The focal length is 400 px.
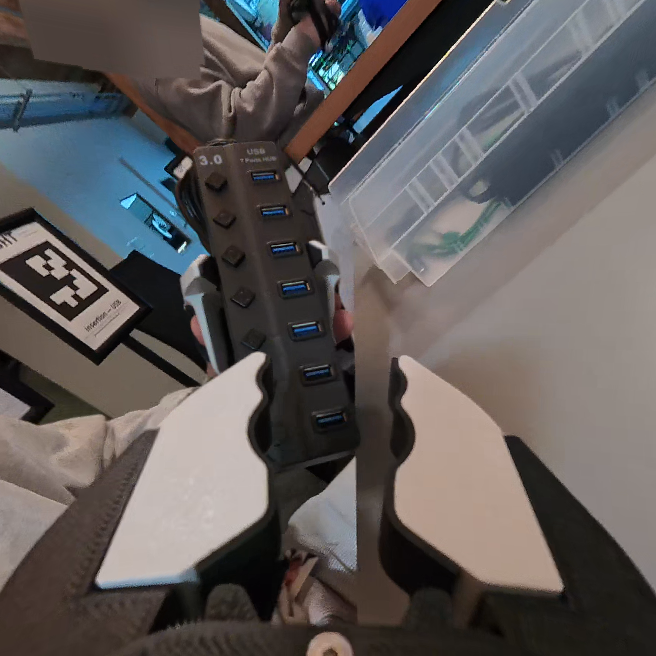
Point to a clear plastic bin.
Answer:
(528, 110)

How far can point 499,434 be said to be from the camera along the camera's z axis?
0.091 meters

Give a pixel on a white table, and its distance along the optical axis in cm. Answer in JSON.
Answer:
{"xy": [631, 369], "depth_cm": 16.2}

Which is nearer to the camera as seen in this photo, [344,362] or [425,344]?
[425,344]

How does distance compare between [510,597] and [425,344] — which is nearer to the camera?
[510,597]

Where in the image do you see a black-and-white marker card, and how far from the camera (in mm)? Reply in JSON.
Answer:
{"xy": [47, 280], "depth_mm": 831}

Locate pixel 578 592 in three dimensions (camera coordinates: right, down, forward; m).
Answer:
(0.039, 0.042, 0.057)

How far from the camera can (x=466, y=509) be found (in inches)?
2.78

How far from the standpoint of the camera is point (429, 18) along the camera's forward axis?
61.8 cm

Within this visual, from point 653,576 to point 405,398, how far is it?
9.4 centimetres

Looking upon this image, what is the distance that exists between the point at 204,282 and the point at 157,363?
2.686 feet

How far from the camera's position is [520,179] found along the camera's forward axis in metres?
0.329

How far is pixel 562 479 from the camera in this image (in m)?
0.149

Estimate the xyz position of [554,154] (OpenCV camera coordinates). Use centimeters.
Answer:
(17.3, -12.7, 32.5)

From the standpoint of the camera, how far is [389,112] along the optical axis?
77.3cm

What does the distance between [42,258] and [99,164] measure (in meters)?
4.656

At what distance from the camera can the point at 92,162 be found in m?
4.696

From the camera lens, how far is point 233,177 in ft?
0.722

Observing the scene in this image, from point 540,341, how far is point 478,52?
0.395 meters
